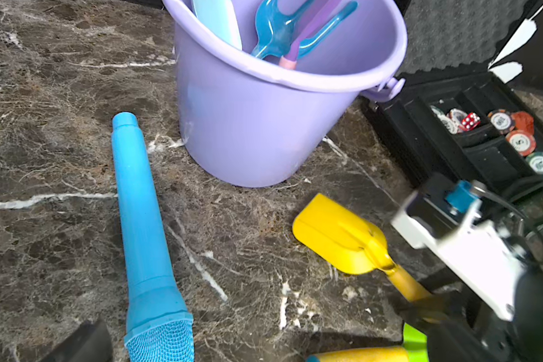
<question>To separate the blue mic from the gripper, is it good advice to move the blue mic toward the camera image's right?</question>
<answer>No.</answer>
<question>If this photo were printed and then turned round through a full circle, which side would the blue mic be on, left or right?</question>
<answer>Left.</answer>
